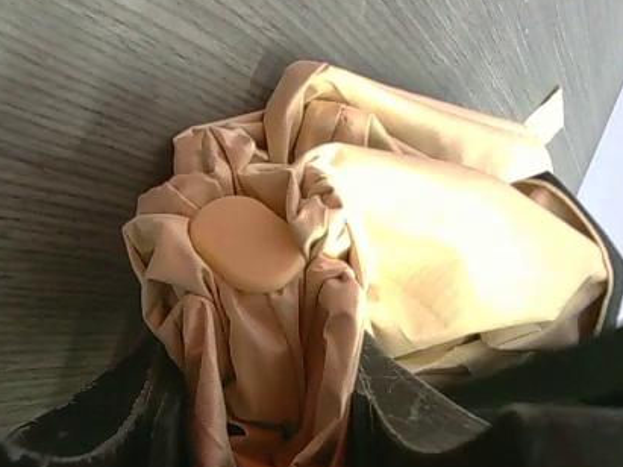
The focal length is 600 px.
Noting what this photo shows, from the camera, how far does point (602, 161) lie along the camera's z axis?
73.2cm

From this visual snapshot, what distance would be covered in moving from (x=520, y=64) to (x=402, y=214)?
23.6 cm

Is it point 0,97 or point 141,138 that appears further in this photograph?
point 141,138

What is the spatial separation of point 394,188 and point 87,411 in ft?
0.293

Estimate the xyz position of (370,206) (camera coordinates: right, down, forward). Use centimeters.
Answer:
(1.4, -0.6, 14.2)

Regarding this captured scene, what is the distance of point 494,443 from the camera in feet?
0.132

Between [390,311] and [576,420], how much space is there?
0.395 feet

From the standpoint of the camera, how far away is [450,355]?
0.591 ft

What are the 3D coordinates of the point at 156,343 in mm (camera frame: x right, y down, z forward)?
(-30, 21, 112)

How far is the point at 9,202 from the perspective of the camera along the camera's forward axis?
4.26 inches

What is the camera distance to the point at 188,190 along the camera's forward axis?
0.121 meters

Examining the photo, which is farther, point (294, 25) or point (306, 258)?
point (294, 25)

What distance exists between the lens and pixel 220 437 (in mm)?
98

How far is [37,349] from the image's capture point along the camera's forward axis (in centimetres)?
12.5

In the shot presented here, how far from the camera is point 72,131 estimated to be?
0.115 m

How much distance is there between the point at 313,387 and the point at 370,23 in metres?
0.131

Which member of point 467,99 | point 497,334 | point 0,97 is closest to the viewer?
point 0,97

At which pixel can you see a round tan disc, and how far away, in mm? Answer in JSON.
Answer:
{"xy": [246, 243], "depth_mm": 113}
